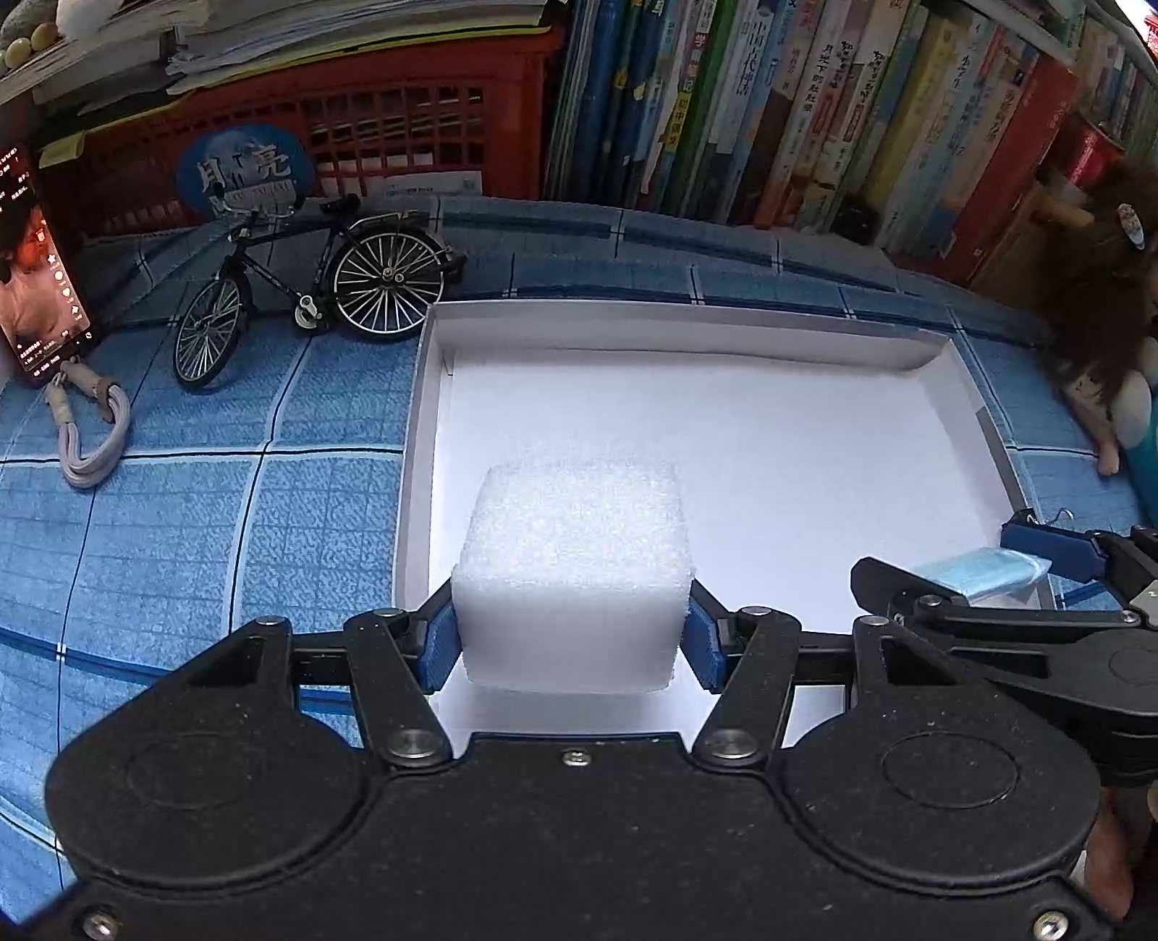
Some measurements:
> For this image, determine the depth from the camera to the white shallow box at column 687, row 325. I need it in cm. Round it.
About 26 centimeters
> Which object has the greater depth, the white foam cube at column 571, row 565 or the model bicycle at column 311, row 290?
The model bicycle
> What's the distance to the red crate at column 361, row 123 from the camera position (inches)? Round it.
About 9 inches
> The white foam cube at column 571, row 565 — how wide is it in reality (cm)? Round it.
About 6 centimeters
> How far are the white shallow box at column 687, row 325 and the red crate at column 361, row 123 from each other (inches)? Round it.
About 8 inches
